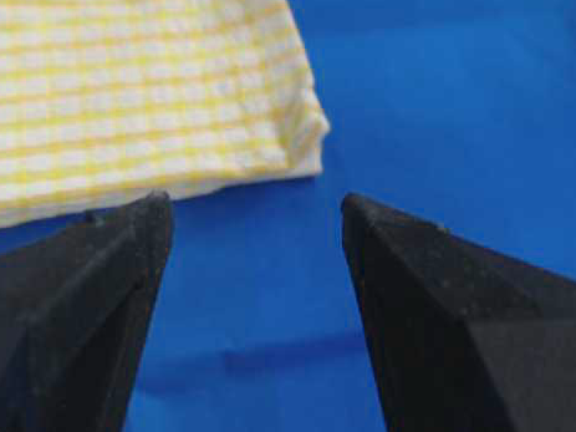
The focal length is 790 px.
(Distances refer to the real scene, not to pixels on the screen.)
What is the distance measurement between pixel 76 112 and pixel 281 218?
98mm

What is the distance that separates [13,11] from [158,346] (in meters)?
0.168

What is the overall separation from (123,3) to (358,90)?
0.378 feet

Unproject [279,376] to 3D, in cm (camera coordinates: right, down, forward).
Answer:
(-0.3, 6.0, 29.9)

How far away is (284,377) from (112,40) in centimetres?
16.6

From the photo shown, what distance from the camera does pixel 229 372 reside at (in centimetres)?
29.7

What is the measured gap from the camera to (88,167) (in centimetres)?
31.9

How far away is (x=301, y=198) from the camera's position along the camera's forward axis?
0.332 m

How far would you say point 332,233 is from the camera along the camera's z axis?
0.326 meters

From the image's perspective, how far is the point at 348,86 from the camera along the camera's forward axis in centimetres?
35.7

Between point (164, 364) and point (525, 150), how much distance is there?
0.183 meters

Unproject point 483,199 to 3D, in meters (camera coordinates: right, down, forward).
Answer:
(0.083, -0.007, 0.341)

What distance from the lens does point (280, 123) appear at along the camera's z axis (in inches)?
13.30

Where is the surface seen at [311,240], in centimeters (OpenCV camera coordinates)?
(1.0, 1.0, 32.4)

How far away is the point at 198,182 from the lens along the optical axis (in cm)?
32.2

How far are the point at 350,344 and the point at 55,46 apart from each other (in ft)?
0.593

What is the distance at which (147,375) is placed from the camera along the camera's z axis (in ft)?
0.961

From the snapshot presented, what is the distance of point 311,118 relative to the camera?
33.3cm
